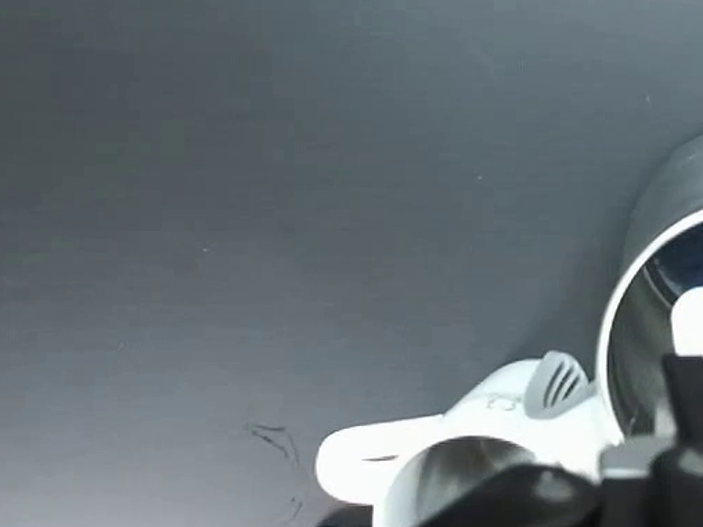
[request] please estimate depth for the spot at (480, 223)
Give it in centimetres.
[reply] 48.9 centimeters
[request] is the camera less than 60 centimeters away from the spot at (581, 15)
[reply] yep
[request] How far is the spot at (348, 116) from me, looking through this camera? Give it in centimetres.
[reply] 50.3 centimeters
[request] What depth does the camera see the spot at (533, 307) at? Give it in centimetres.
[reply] 48.7 centimeters
